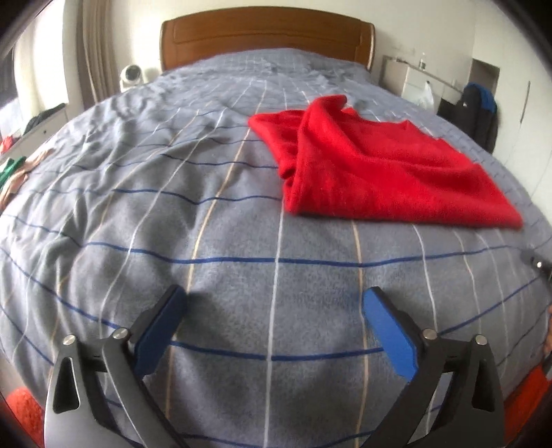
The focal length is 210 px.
what is distance between the spot at x=312, y=55 and the spot at x=276, y=186
[m]
1.473
Please report the distance between the lens and the spot at x=258, y=221. [m]
0.124
Work out how far the spot at x=251, y=143 is from the spot at x=185, y=270. [m]
0.152
The spot at x=251, y=143 — depth? [m]
0.205
Determine the distance from the spot at x=197, y=120 to the spot at x=258, y=221. [m]
0.226
What's the camera depth reading for the spot at x=185, y=270? [m]
0.101
How far from the camera would you say the spot at x=312, y=55 is? [m]
1.063
Is distance camera to the spot at x=301, y=88 smaller than 1 m? Write 1 for yes and 0 for no.
1
